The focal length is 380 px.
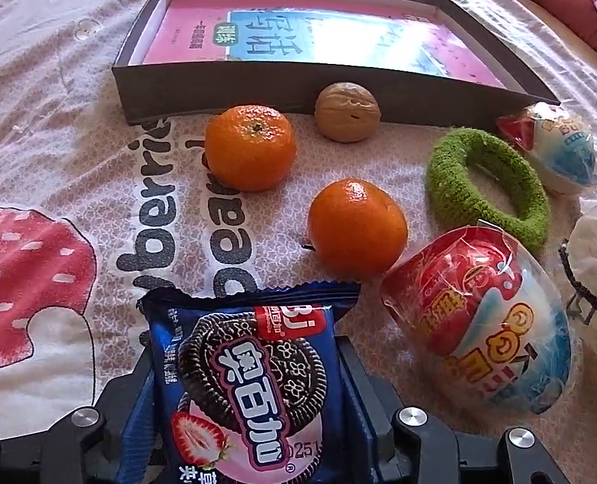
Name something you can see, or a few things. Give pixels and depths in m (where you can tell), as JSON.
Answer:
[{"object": "cookie packet", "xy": [253, 397], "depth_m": 0.091}, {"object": "soft bedspread", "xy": [16, 135], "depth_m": 0.174}, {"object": "walnut", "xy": [348, 112], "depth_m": 0.180}, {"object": "green ring", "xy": [488, 190]}, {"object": "red wrapped ball", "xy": [482, 318], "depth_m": 0.096}]

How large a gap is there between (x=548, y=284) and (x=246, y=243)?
0.11 meters

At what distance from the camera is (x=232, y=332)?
97mm

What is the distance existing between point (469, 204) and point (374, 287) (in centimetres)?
5.4

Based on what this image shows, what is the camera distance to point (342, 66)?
183mm

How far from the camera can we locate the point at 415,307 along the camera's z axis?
0.12m

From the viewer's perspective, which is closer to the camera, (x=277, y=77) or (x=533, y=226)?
(x=533, y=226)

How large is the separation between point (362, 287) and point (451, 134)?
9.6 cm

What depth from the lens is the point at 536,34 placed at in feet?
1.37

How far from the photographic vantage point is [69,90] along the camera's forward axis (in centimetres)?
20.0

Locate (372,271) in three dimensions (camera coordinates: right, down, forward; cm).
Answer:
(2.7, 1.1, 13.3)

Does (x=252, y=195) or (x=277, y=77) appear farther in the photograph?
(x=277, y=77)

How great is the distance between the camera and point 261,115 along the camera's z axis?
0.16 metres

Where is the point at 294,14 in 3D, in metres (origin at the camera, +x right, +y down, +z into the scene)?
(0.002, -0.205, 0.295)

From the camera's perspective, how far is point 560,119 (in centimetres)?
17.4

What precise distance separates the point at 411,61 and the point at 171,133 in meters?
0.20

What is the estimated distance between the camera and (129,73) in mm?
169

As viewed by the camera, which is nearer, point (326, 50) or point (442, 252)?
point (442, 252)
